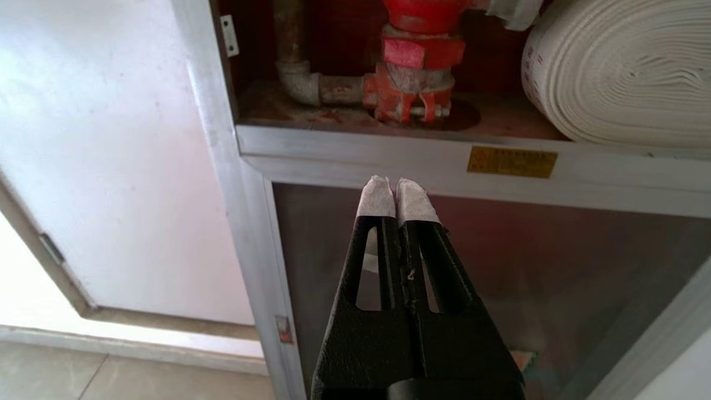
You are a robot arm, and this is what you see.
- Does the spot at [245, 185] sit beyond the 80 cm mark from the camera?
- no
- is the camera less than 26 cm away from the spot at [706, 356]
- no
- So is the spot at [346, 11] further from the camera than 100 cm, would you say?
- no
